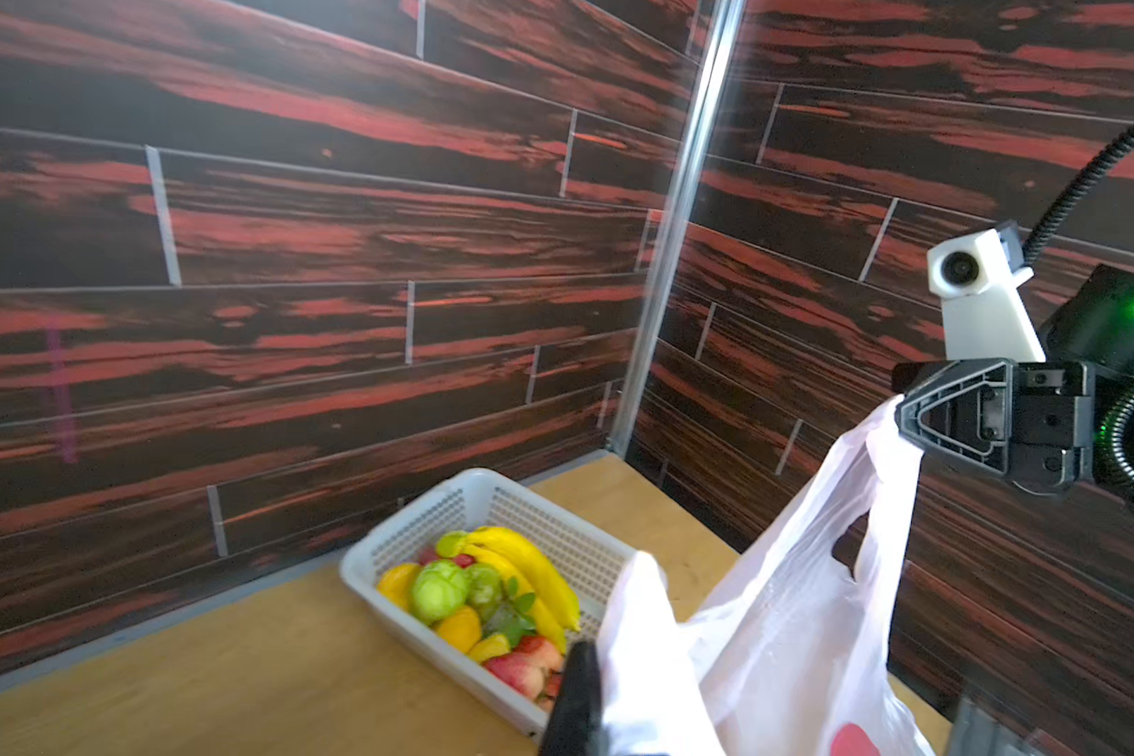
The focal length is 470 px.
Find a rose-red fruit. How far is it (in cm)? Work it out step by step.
Pixel: (523, 677)
Edges: (497, 657), (542, 689)
Span in pixels = sqrt((542 - 497)^2 + (689 - 657)^2) = 55 px
Real span: about 5.9 cm
Depth = focal length * real span / span in pixels = 470 * 5.9 / 55 = 50.4 cm
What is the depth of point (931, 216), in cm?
63.1
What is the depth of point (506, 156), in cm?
61.7
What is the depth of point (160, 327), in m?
0.45
